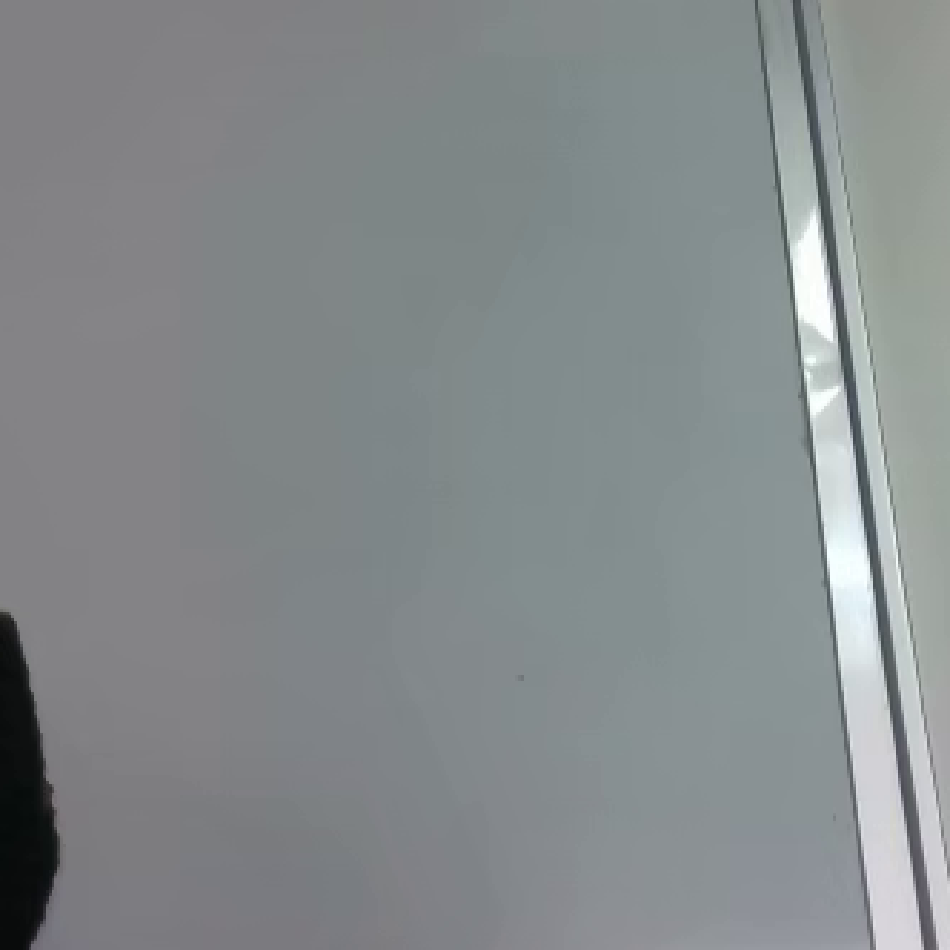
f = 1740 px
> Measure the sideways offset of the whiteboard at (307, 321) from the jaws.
Left 10.1 centimetres.
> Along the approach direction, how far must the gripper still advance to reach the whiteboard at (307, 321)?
30.9 centimetres.
